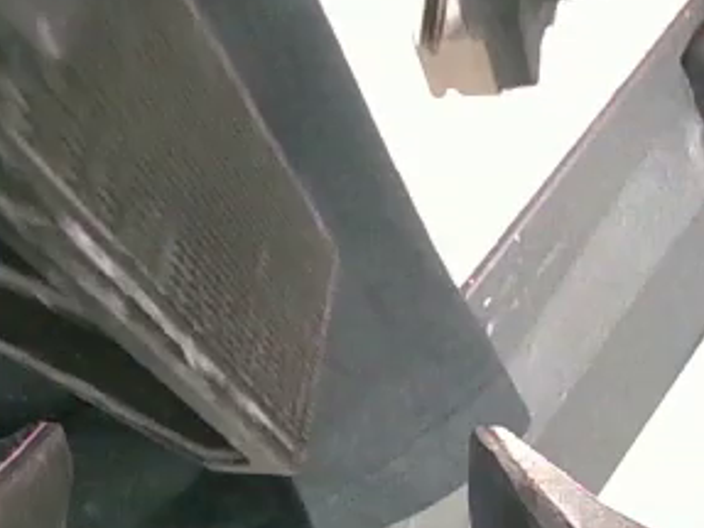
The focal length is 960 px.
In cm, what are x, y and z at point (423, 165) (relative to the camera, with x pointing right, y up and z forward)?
(1.8, 2.5, 24.9)

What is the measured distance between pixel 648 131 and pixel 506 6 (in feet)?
0.806

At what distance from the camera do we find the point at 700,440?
375 mm

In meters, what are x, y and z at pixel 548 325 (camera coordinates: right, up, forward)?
(0.060, -0.019, 0.296)

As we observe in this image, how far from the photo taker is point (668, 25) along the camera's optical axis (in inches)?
12.13

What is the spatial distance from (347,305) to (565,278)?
94 mm

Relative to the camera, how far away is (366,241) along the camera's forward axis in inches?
9.10

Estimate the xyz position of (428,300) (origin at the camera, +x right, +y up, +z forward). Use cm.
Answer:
(1.9, -1.0, 24.8)

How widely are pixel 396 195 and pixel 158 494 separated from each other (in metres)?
0.092

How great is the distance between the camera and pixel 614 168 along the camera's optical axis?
303mm

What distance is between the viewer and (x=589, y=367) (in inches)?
12.37

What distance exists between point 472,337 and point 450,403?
2.0 centimetres

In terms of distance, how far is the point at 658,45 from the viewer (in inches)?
12.05

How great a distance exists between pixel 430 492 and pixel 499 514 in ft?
0.511

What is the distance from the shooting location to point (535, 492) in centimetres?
11.0

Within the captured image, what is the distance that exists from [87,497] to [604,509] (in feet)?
0.368

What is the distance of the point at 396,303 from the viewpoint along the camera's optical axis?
241mm

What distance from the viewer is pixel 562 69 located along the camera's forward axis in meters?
0.278
